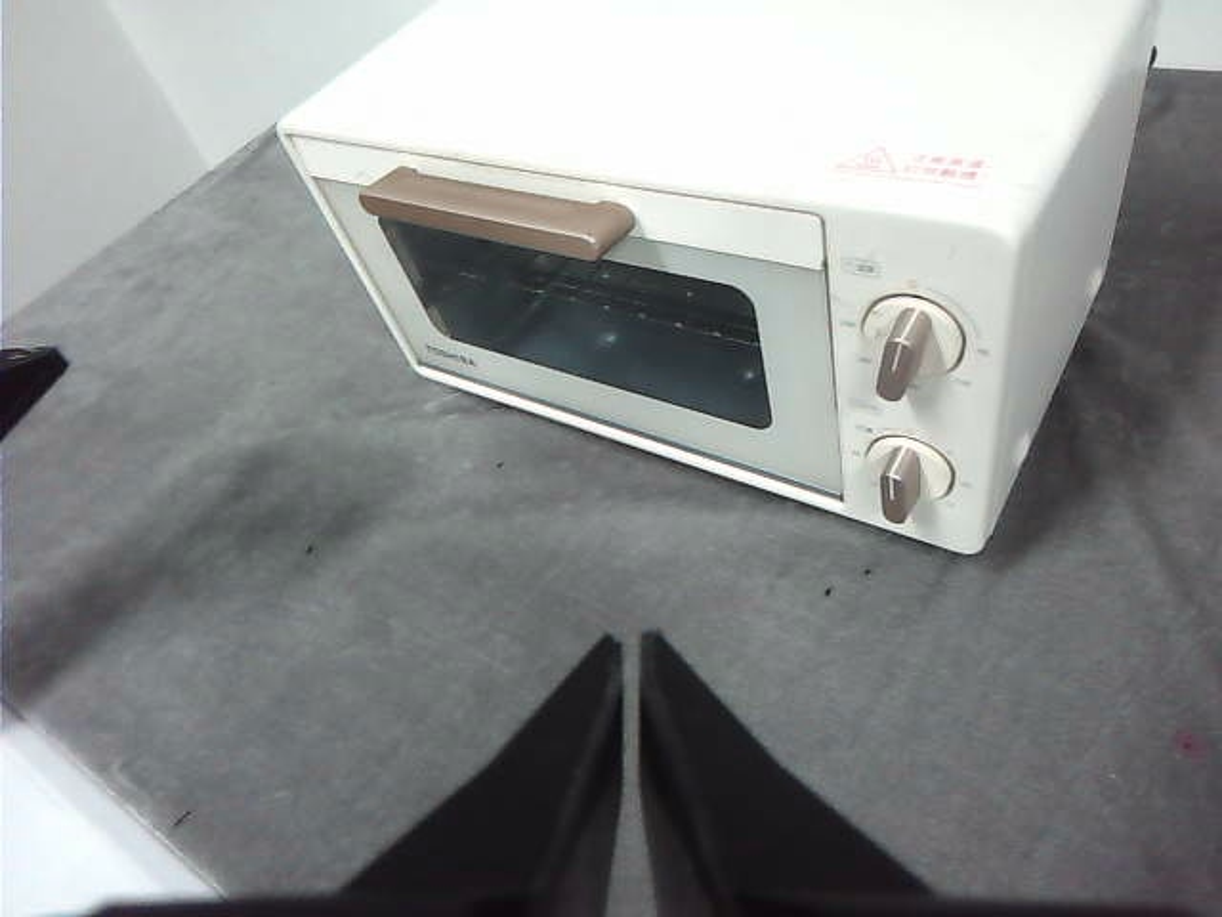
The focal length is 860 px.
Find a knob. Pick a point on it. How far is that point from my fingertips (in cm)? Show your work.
Where the fingertips would meet: at (633, 662), depth ≈ 12.3 cm
Knob: at (913, 472), depth ≈ 35.4 cm
Forward = object depth − fingertip depth = 35.4 − 12.3 = 23.1 cm
Right of the fingertips ≈ 11.7 cm
Down from the fingertips ≈ -2.3 cm
Total distance = √(forward² + right² + down²) = √(23.1² + 11.7² + (-2.3)²) = 26.0 cm
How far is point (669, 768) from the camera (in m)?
0.090
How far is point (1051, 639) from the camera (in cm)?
38.2
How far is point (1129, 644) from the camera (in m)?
0.373
